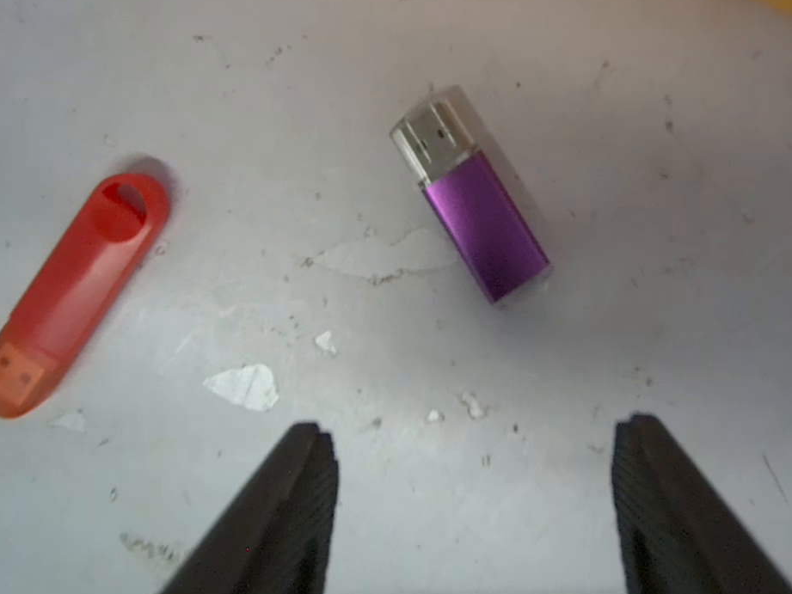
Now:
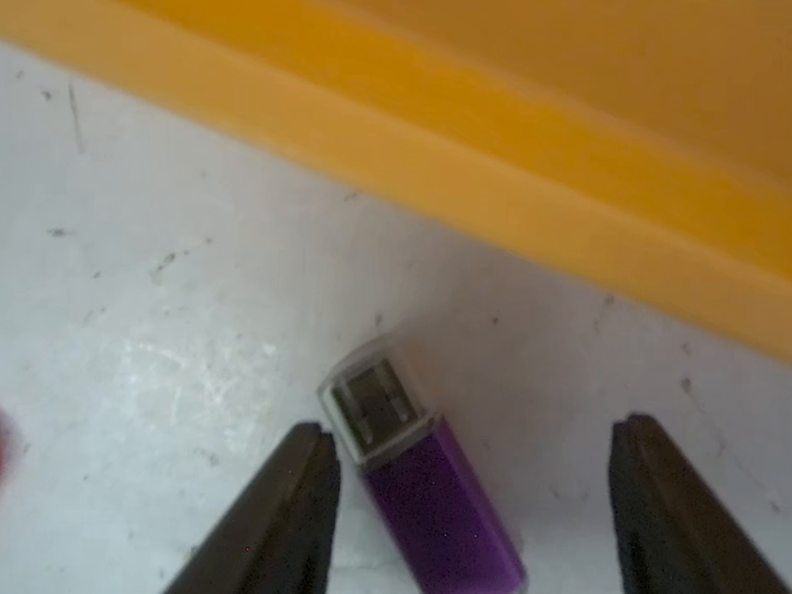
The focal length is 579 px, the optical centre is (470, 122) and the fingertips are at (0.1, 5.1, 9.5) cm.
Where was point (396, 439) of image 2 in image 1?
[449, 162]
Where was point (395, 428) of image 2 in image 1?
[447, 154]
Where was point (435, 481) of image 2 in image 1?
[478, 190]
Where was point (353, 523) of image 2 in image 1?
[420, 238]
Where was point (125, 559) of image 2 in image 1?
[261, 267]
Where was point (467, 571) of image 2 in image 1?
[505, 257]
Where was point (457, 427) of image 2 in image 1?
[493, 159]
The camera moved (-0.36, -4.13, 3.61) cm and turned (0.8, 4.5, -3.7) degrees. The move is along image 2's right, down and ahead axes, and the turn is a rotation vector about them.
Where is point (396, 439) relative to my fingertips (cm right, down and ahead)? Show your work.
Same point in image 1: (449, 162)
Lens distortion: small
Without the rotation = (449, 162) rotated by (-0.8, -4.5, 3.7) degrees = (400, 167)
Parallax in y = 167 - 439 = -272 px
Pixels from centre = 167 - 122 = 45 px
Depth = (focal length · move down - pixels from centre · move ahead) / parallax = (579 · (-4.13) - 45 · 3.61) / (-272) = (-2391.27 - 162.45) / (-272) = -2553.72 / (-272) = 9.4 cm
Right of the camera ≈ -1.2 cm
Down from the camera ≈ 4.8 cm
Offset = (right, down, depth) - fingertips = (-1.2, 4.8, 9.4) - (0.1, 5.1, 9.5) = (-1.3, -0.3, -0.1) cm
Between the fingers? yes
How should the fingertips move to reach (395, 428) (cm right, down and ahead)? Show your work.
Same point in image 1: (447, 154)
Lens distortion: small
Without the rotation = (447, 154) rotated by (-0.8, -4.5, 3.7) degrees = (399, 159)
Parallax in y = 159 - 428 = -269 px
Pixels from centre = 159 - 122 = 37 px
Depth = (focal length · move down - pixels from centre · move ahead) / parallax = (579 · (-4.13) - 37 · 3.61) / (-269) = (-2391.27 - 133.57) / (-269) = -2524.84 / (-269) = 9.4 cm
Right of the camera ≈ -1.2 cm
Down from the camera ≈ 4.6 cm
Offset = (right, down, depth) - fingertips = (-1.2, 4.6, 9.4) - (0.1, 5.1, 9.5) = (-1.3, -0.5, -0.1) cm
Between the fingers? yes
